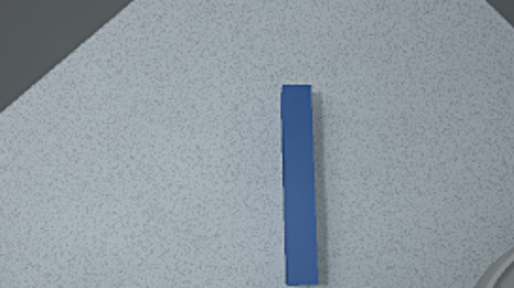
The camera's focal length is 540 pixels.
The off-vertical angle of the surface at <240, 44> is 90 degrees.
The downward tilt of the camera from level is 78 degrees.
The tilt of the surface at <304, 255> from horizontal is 0 degrees.
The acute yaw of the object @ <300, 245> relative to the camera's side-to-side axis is 89 degrees.
